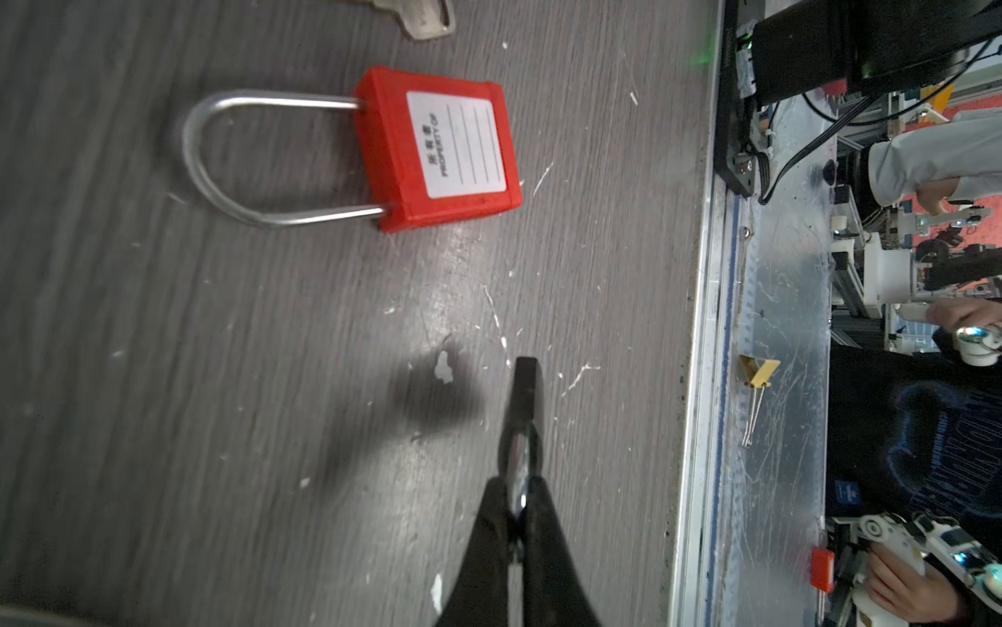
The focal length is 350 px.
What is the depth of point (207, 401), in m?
0.084
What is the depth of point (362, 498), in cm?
10.7
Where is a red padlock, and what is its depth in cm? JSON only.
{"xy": [433, 127], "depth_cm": 10.2}
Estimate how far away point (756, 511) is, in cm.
34.7
